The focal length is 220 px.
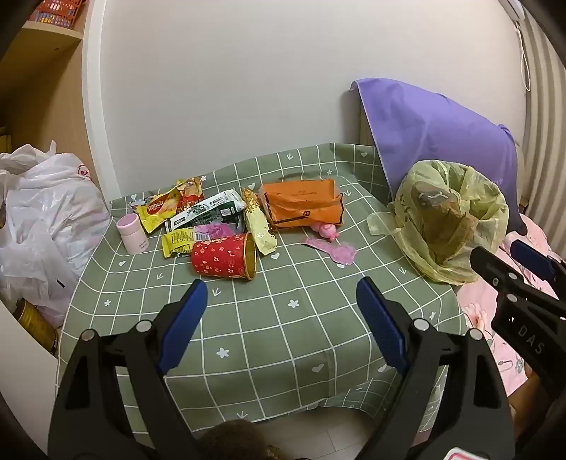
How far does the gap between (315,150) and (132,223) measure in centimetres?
41.1

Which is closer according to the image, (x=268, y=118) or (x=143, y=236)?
(x=143, y=236)

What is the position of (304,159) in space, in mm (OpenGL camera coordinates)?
(57, 152, -463)

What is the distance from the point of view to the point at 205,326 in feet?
0.801

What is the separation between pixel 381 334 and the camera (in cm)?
7.6

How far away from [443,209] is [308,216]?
0.223 metres

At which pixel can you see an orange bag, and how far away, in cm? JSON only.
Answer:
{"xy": [304, 207], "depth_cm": 37.0}

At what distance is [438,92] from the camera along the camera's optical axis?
455 millimetres

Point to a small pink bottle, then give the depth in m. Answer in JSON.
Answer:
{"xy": [132, 234], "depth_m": 0.344}

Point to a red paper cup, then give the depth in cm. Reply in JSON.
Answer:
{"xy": [223, 260], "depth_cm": 28.5}

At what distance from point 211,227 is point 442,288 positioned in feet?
1.382

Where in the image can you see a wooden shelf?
(39,71)

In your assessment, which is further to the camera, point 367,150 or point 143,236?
point 367,150

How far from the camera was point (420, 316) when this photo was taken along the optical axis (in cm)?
23.9

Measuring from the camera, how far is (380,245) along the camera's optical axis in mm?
356

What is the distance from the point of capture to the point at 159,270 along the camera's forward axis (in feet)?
1.074

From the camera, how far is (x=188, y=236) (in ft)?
1.201

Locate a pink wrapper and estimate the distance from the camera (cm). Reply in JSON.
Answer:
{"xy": [334, 251], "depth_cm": 35.8}

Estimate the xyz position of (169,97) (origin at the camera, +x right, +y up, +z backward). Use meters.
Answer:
(-0.233, 0.280, -0.360)

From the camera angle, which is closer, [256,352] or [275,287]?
[256,352]

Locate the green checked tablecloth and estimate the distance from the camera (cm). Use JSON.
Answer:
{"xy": [283, 336], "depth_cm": 23.6}

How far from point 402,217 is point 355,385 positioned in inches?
11.11

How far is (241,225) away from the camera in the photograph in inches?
16.01
